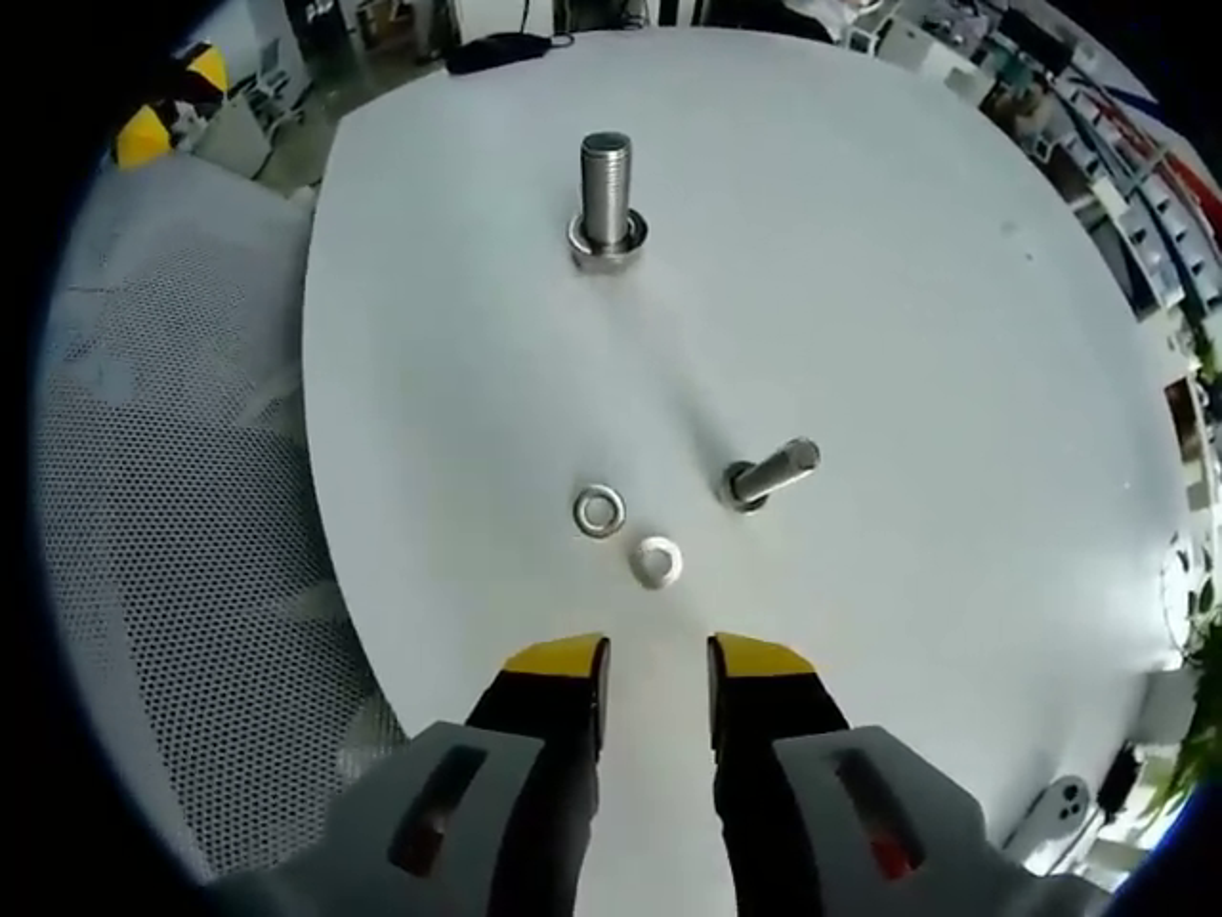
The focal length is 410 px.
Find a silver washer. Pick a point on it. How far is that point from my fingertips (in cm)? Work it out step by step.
Where the fingertips would meet: pixel (672, 624), depth ≈ 12.8 cm
Silver washer: pixel (592, 495), depth ≈ 15.3 cm
Forward = object depth − fingertip depth = 15.3 − 12.8 = 2.5 cm
Right of the fingertips ≈ -2.9 cm
Down from the fingertips ≈ -4.1 cm
Distance = √(forward² + right² + down²) = √(2.5² + (-2.9)² + (-4.1)²) = 5.6 cm
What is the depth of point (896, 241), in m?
0.203
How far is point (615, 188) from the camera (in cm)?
13.2
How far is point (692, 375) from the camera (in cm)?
16.8
